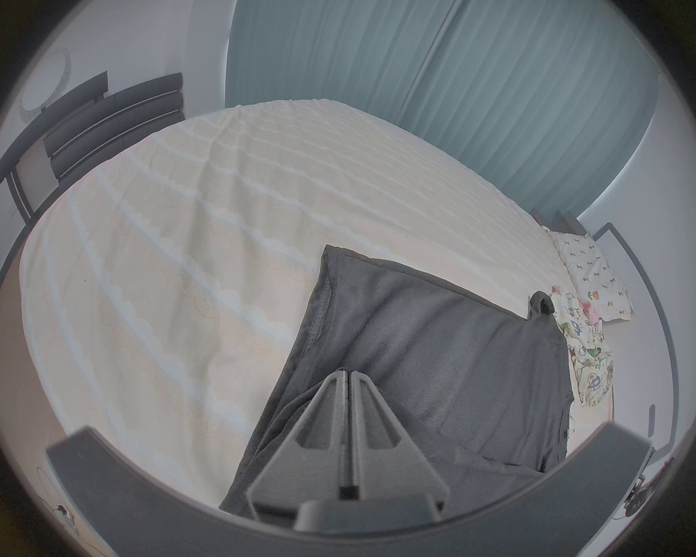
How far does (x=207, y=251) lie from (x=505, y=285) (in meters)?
0.489

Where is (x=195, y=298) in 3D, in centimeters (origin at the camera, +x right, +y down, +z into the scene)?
(-13.7, 1.9, 14.1)

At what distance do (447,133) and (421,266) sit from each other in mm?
1388

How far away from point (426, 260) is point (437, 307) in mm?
80

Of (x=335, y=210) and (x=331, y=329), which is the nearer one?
(x=331, y=329)

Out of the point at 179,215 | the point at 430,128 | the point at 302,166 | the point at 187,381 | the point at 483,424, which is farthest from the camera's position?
the point at 430,128

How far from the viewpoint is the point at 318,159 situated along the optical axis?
1.125ft

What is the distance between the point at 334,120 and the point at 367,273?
692mm

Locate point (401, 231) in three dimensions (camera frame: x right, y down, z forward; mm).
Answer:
(84, -74, 283)

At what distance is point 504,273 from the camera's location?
1.097 ft

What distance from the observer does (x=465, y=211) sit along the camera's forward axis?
0.434 m

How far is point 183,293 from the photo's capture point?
0.139m

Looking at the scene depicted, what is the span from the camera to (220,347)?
131mm

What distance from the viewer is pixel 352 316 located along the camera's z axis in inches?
6.58

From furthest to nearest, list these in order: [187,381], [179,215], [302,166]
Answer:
[302,166], [179,215], [187,381]

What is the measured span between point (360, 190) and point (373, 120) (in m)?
0.777

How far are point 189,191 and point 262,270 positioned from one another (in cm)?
18.2

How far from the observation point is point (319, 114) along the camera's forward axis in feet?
1.919

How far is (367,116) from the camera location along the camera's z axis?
0.789 m

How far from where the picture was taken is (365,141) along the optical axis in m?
0.497

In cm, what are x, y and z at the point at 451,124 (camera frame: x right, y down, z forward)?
(71.2, -105.2, 96.2)

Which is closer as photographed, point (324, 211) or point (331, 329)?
point (331, 329)

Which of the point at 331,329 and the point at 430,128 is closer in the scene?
the point at 331,329
